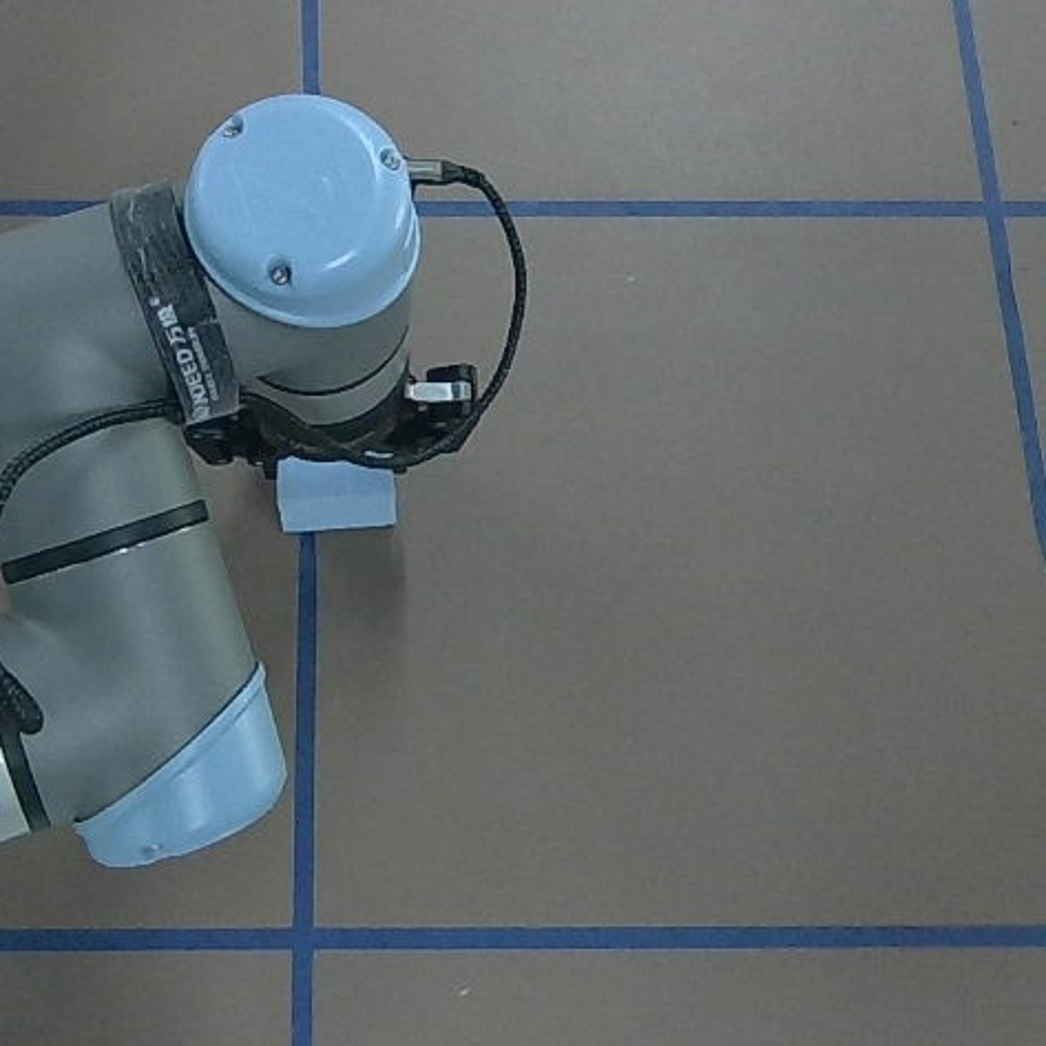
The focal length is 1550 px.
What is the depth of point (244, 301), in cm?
52.0
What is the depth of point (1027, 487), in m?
0.845
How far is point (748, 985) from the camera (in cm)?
75.7
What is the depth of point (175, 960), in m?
0.756
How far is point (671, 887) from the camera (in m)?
0.768
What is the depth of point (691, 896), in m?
0.765
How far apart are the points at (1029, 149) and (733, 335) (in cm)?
22.5
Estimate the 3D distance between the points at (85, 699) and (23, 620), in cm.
4.1
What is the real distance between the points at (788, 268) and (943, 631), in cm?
21.9
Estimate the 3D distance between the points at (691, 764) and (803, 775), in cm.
5.8
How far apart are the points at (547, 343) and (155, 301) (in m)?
0.393
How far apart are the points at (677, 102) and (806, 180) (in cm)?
8.9
